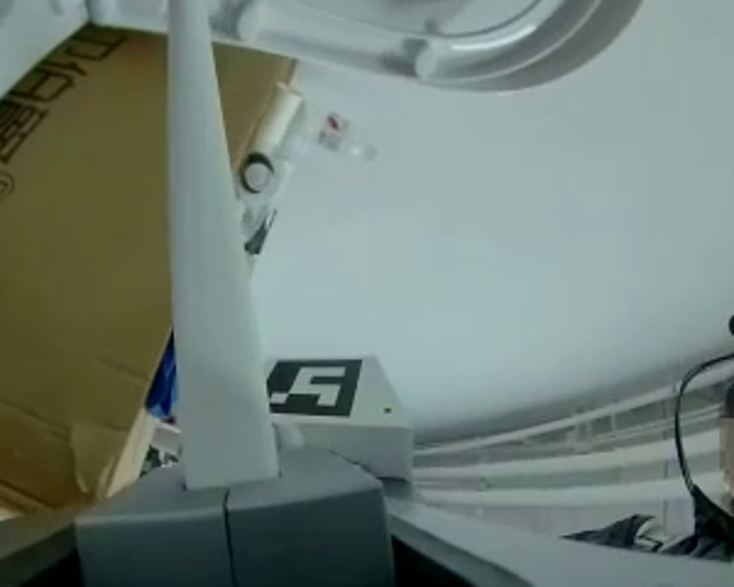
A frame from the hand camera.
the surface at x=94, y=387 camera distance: 211 mm
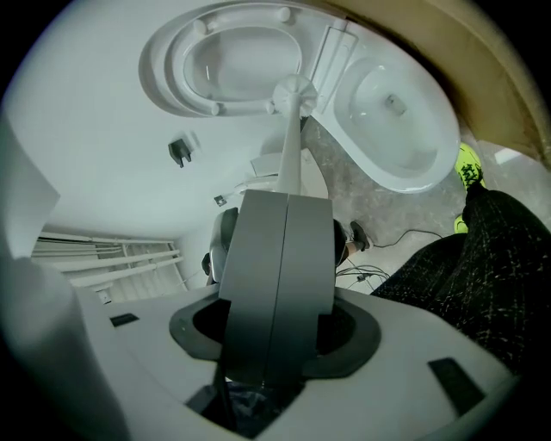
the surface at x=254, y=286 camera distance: 70 mm
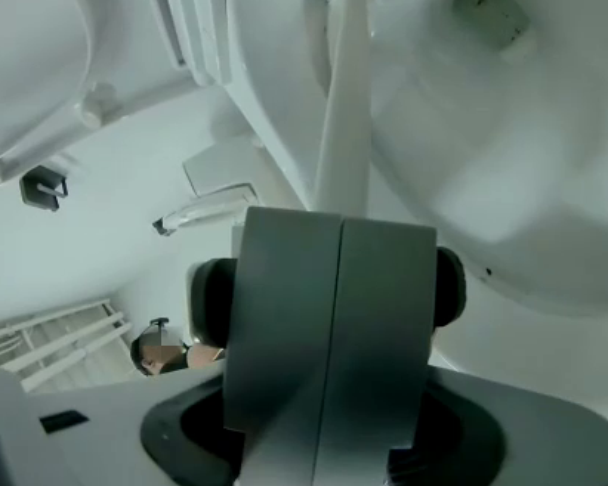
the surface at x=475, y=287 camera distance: 169 mm
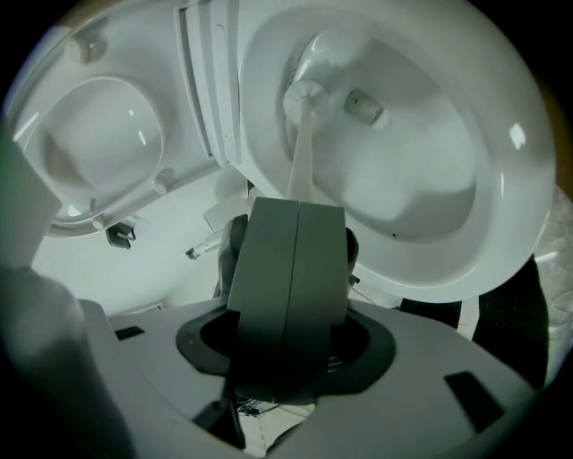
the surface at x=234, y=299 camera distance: 69 mm
